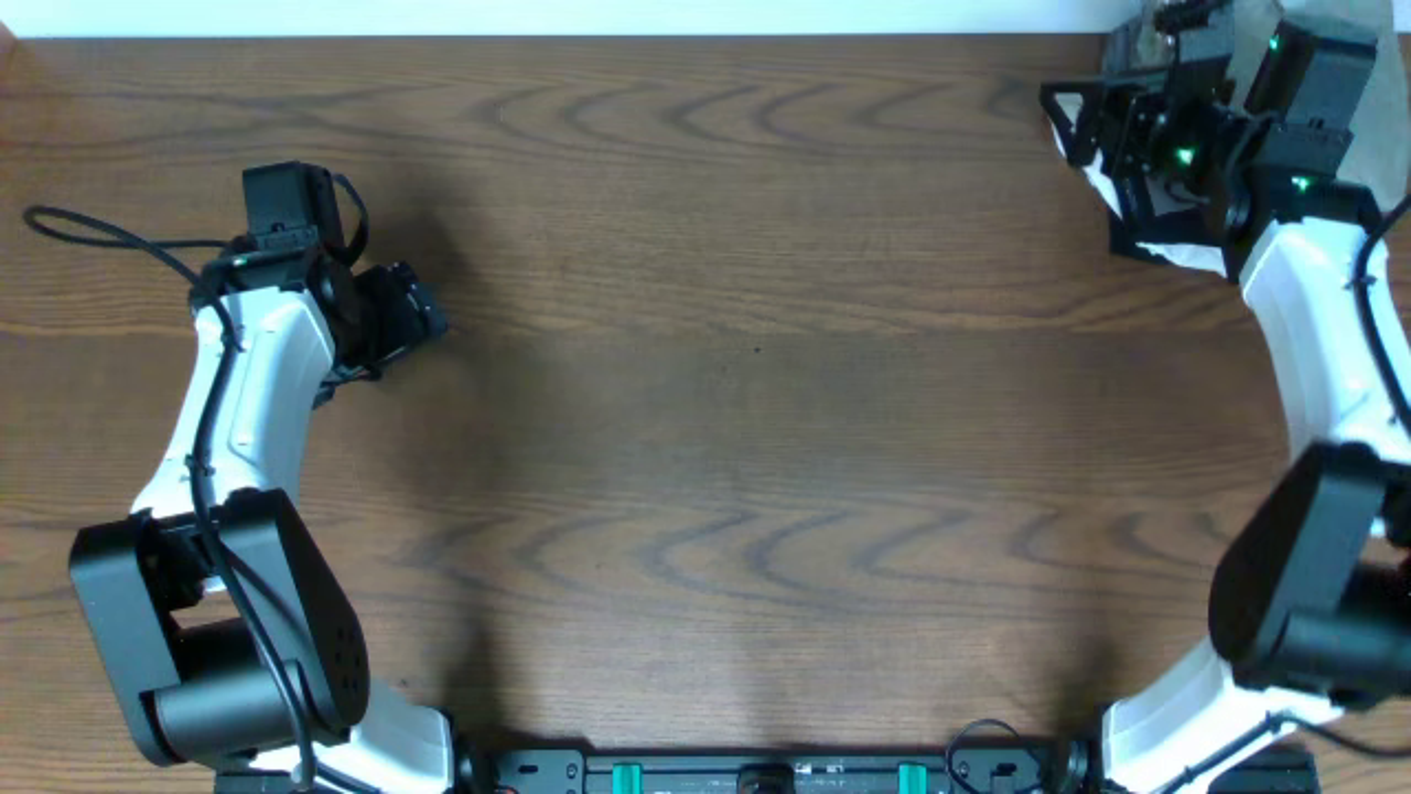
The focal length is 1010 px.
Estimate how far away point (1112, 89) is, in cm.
70.8
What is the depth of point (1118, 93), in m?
0.714
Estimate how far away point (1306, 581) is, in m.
0.460
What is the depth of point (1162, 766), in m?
0.625
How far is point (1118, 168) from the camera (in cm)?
72.9
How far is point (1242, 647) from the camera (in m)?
0.489
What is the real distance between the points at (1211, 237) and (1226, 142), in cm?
9.3
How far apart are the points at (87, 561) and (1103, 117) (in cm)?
67.8
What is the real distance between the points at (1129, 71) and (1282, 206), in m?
0.262
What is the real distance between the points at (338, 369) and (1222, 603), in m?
0.624
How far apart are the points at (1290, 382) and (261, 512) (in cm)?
51.8
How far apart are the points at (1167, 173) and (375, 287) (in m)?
0.595
